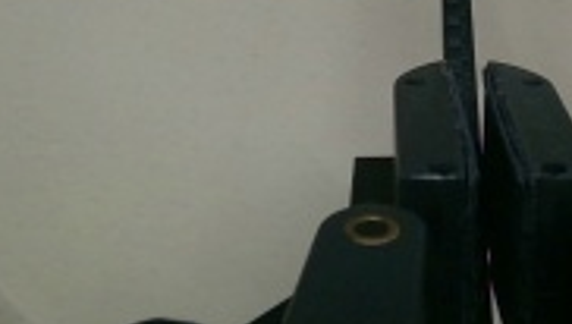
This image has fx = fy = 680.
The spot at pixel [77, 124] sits 159 millimeters from the camera.
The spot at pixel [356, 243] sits 72 millimeters from the camera.
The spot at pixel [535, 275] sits 76 millimeters from the camera.
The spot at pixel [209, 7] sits 167 millimeters from the camera.
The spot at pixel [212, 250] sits 144 millimeters from the camera.
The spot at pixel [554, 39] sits 152 millimeters from the camera.
